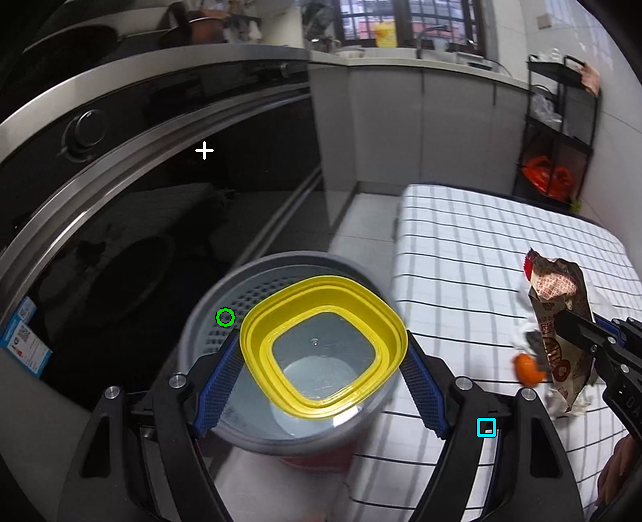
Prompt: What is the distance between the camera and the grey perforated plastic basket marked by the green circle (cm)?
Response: Approx. 33.6 centimeters

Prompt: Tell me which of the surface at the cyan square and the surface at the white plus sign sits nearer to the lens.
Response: The surface at the cyan square

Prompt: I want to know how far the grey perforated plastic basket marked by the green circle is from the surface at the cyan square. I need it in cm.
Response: Approx. 34.3 centimeters

